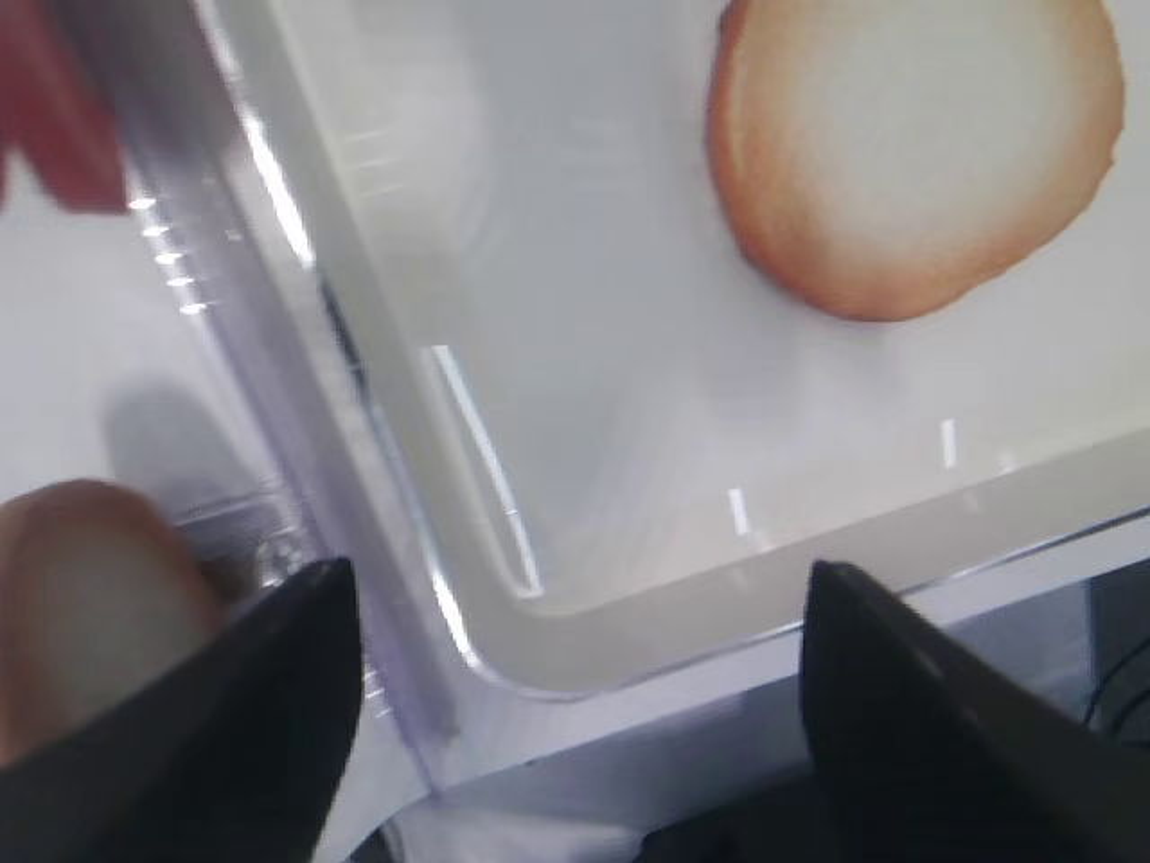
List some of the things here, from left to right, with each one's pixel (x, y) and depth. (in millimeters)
- red object: [51, 112], 124 mm
- brown oval object: [99, 597], 163 mm
- white plastic tray: [628, 453], 231 mm
- brown oval object: [874, 159], 216 mm

